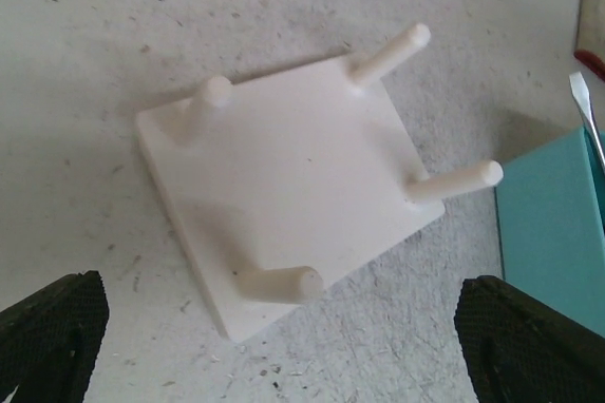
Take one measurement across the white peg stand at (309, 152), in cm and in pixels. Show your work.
Physical size ≈ 11.8 cm
Edge pixels: (272, 75), (364, 264)
Size in pixels = √((364 - 272)² + (264 - 75)²) = 210 px
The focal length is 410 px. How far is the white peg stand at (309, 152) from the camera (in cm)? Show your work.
Distance from the camera = focal length × physical size / size in pixels = 410 × 11.8 / 210 = 23.0 cm
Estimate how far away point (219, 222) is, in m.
0.200
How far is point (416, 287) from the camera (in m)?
0.256
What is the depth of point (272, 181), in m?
0.218
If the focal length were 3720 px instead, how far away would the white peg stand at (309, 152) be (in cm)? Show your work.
Distance from the camera = focal length × physical size / size in pixels = 3720 × 11.8 / 210 = 209.0 cm
